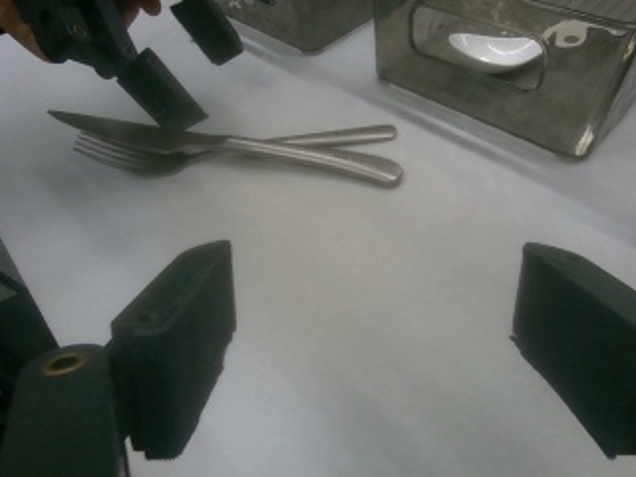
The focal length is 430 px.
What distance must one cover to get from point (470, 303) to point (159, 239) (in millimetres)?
163

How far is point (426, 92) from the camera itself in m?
0.278

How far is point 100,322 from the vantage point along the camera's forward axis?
209 millimetres

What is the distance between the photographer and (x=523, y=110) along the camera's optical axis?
0.232 meters

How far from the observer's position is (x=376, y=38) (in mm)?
282

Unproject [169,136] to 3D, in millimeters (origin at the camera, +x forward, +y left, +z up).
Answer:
(270, 91, 63)

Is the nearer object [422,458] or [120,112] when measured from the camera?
[422,458]

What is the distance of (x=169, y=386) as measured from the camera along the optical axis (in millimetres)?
68

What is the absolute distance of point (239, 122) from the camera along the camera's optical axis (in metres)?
0.296

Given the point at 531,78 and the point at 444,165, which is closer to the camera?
the point at 531,78

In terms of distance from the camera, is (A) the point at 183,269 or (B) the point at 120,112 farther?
(B) the point at 120,112

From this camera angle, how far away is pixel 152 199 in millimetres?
258

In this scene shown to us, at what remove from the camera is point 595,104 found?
205mm

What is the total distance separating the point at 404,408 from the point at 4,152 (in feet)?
1.034

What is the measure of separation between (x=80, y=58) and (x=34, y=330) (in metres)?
0.171

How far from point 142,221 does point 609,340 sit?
23.3cm

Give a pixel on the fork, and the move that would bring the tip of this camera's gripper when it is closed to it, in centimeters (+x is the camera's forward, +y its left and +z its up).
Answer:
(128, 154), offset (17.4, 13.7, 6.2)

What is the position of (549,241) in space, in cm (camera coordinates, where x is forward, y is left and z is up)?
(20.3, -11.2, -0.1)
